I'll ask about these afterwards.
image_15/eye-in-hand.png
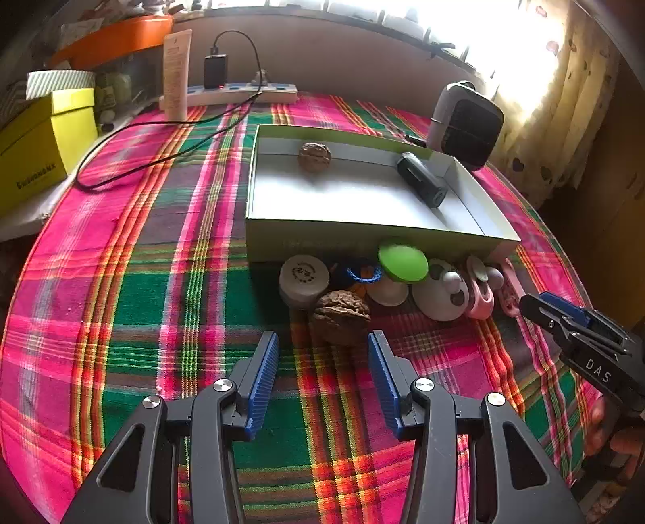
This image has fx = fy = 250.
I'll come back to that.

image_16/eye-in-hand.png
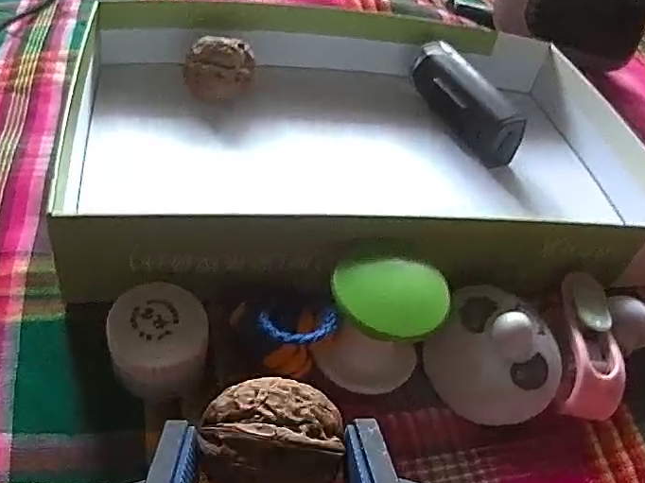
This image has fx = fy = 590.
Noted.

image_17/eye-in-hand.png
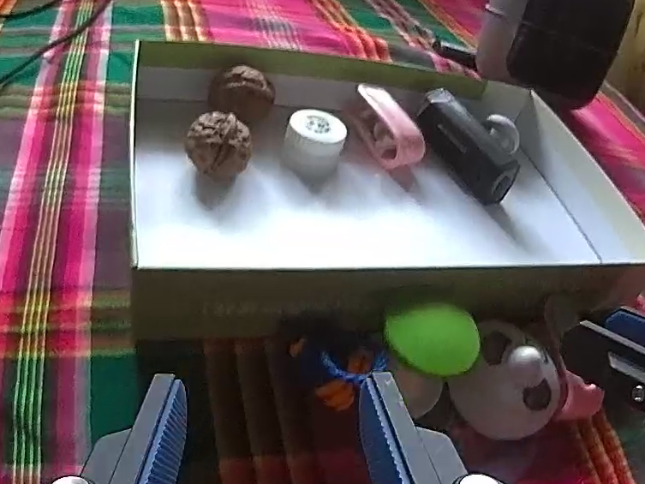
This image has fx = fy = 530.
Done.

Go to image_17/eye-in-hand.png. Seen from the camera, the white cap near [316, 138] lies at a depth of 230 mm.
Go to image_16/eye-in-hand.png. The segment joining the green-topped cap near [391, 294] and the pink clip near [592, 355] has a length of 73 mm.
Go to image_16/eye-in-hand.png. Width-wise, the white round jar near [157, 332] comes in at 26 mm.
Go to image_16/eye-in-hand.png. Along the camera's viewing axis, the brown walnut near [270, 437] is 111 mm out.
